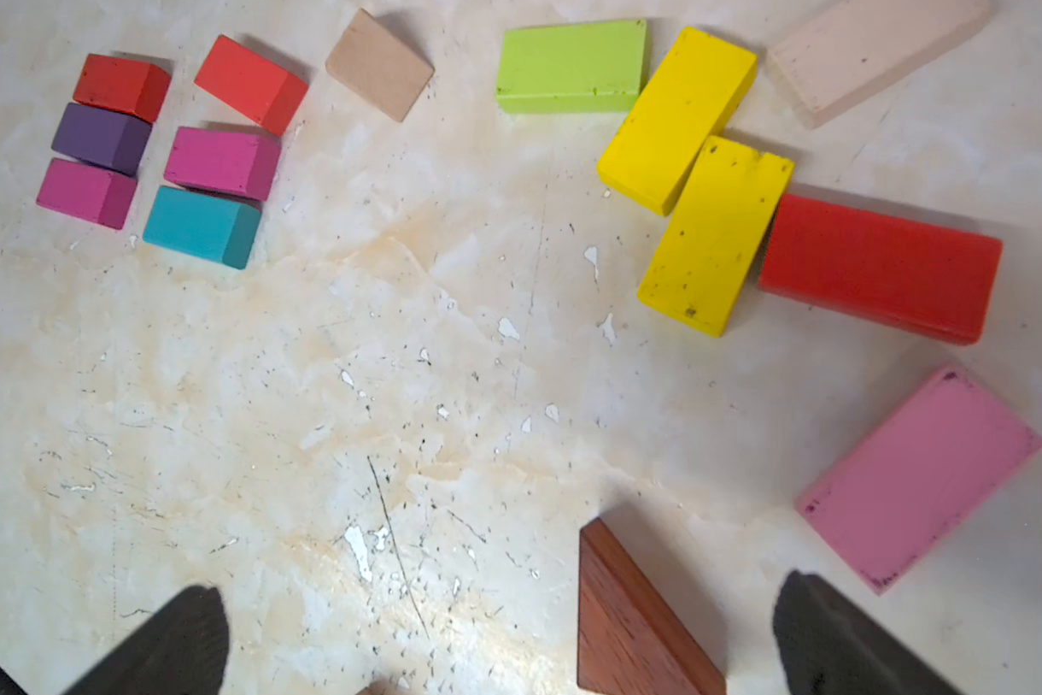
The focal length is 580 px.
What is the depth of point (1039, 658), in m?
0.159
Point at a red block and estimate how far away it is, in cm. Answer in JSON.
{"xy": [903, 273], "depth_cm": 17.6}
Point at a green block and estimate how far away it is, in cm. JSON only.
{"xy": [566, 67], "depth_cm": 23.2}
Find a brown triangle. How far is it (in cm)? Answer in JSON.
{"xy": [641, 658], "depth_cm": 16.7}
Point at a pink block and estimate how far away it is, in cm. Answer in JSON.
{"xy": [948, 448], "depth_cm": 16.3}
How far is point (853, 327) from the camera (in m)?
0.191
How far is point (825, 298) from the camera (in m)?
0.184
